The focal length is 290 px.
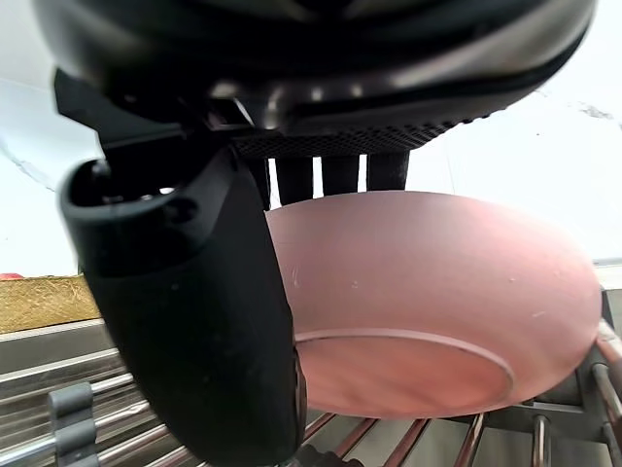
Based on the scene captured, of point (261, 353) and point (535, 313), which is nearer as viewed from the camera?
point (261, 353)

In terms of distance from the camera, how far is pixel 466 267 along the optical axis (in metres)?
0.09

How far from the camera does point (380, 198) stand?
0.09 metres

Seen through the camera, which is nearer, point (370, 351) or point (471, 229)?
point (471, 229)

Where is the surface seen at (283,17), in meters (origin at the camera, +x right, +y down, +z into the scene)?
(-0.005, -0.033, 0.045)

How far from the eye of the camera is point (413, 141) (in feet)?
0.27

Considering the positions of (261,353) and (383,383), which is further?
(383,383)

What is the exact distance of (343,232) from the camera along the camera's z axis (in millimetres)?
94

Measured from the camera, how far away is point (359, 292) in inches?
3.59

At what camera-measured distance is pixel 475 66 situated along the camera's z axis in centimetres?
5.3

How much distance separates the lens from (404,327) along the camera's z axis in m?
0.09

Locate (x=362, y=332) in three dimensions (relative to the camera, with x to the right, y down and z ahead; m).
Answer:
(0.014, 0.029, 0.089)

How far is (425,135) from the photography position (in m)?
0.08

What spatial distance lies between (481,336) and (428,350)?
0.110 ft

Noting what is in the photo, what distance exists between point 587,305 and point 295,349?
112 mm

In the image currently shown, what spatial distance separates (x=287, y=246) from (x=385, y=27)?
0.212ft

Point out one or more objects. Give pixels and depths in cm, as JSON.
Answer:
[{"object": "shallow pink bowl", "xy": [437, 293], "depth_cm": 8.9}]

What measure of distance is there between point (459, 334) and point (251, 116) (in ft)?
0.29
